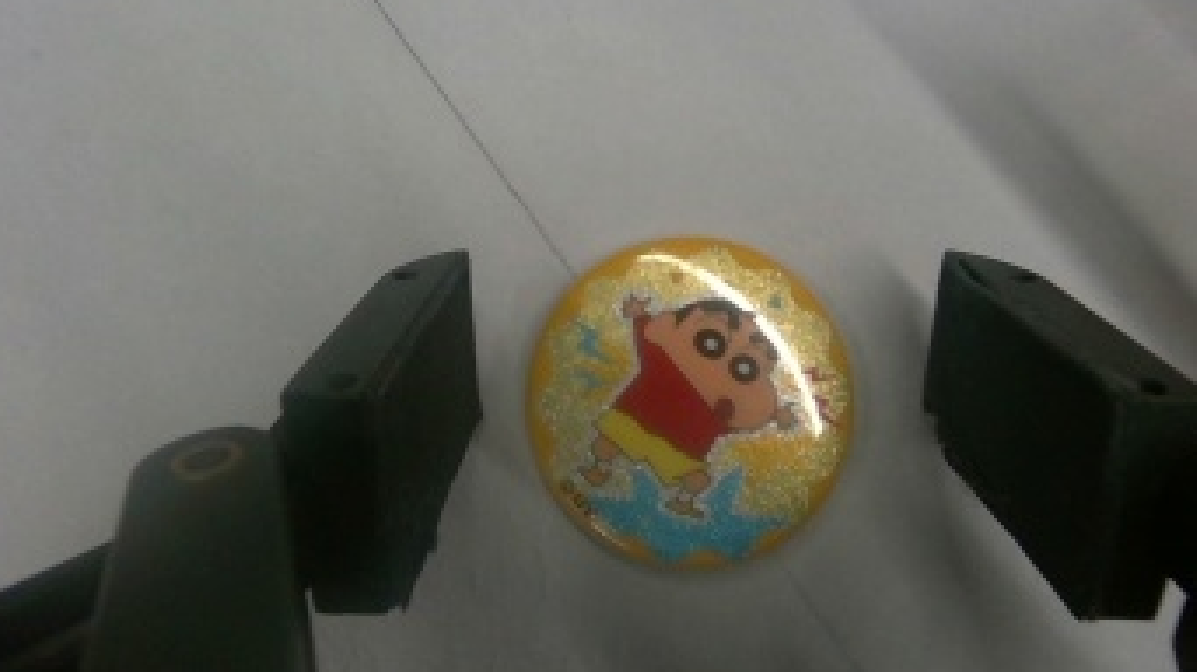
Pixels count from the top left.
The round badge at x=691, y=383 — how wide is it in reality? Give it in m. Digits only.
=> 0.043
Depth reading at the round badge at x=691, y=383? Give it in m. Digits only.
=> 0.101
